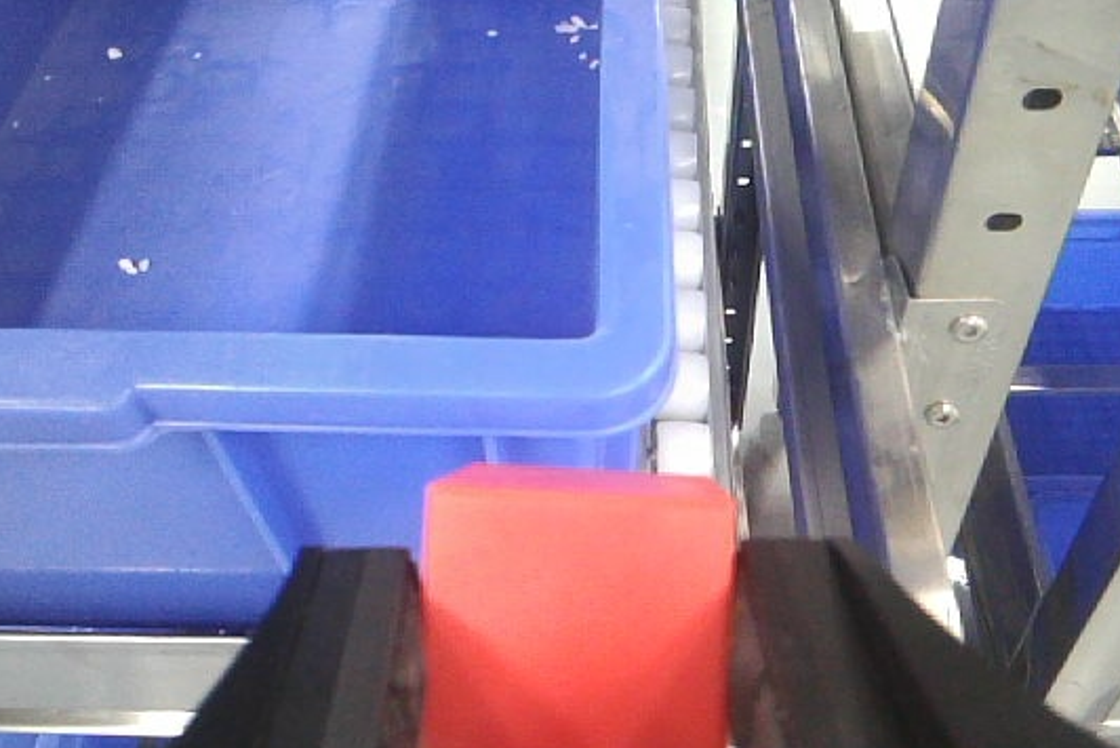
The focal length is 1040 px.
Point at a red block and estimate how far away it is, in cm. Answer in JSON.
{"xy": [575, 586], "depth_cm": 10.9}
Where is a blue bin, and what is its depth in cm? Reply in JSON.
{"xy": [285, 220], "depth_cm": 51.1}
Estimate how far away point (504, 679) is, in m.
0.111
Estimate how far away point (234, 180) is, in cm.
53.0
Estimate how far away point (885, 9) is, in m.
0.622
